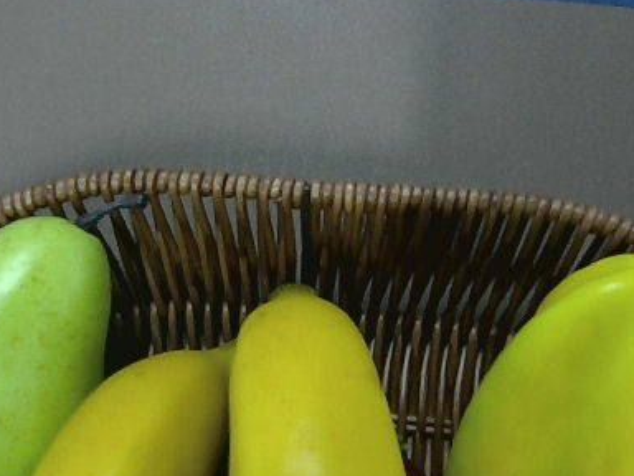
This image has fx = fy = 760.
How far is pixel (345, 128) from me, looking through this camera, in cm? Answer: 26 cm from the camera.
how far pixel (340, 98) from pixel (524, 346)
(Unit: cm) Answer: It's about 11 cm.
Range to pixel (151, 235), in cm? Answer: 23 cm.
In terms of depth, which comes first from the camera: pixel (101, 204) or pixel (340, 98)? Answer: That's pixel (101, 204).
